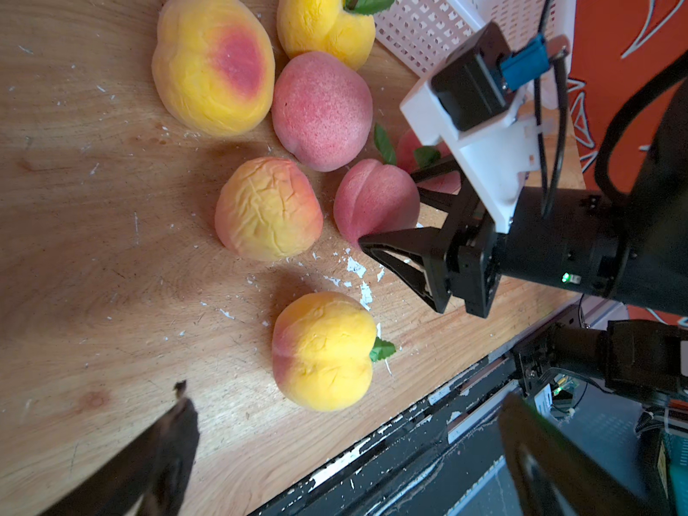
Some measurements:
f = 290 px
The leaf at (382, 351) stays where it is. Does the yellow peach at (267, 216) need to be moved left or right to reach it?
right
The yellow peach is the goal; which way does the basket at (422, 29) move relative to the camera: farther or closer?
closer
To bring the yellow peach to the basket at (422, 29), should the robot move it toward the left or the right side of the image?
right
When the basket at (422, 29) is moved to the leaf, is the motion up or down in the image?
down
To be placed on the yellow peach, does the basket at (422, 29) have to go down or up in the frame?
down
